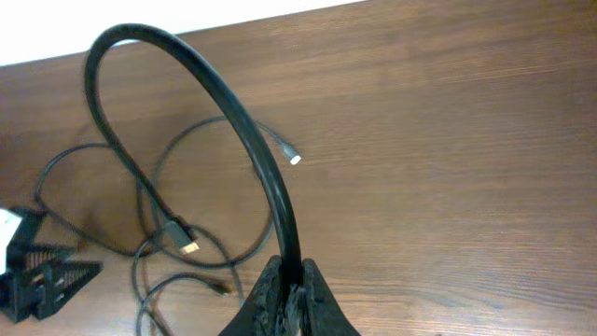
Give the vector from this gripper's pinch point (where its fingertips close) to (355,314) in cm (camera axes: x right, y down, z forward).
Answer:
(7.5, 14.7, 27.8)

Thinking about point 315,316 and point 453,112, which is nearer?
point 315,316

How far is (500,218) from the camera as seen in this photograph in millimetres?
358

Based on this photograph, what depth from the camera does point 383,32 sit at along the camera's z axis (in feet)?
1.45

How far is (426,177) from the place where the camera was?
0.39 meters

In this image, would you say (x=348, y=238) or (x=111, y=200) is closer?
(x=348, y=238)

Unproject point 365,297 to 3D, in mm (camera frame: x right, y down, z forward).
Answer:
(86, 162, 374)

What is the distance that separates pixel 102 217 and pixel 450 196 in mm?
522

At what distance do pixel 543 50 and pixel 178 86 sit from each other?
20.90 inches

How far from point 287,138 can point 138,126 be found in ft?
0.87

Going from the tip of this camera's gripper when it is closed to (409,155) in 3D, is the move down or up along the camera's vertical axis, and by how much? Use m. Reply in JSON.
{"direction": "up", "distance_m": 0.050}

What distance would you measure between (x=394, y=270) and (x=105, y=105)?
54.4 cm

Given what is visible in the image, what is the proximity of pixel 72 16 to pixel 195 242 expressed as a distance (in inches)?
16.83

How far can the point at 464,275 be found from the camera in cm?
35.5

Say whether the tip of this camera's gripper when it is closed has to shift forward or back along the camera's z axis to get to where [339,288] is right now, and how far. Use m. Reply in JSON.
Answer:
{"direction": "forward", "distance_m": 0.289}

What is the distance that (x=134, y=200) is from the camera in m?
0.48

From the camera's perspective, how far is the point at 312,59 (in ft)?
1.51

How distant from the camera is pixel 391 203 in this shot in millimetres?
390

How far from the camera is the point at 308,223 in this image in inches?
16.14

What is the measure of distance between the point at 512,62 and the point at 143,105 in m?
0.56

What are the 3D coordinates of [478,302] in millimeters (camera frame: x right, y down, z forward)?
(210, 157, 346)

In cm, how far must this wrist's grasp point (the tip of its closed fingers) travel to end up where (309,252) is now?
31.7

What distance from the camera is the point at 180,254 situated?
0.44 m

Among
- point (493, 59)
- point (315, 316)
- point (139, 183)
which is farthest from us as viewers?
point (139, 183)

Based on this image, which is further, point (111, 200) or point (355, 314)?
point (111, 200)

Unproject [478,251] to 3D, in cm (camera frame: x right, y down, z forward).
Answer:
(21.7, 10.1, 35.7)

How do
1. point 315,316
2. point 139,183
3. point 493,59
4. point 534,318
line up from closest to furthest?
point 315,316
point 534,318
point 493,59
point 139,183
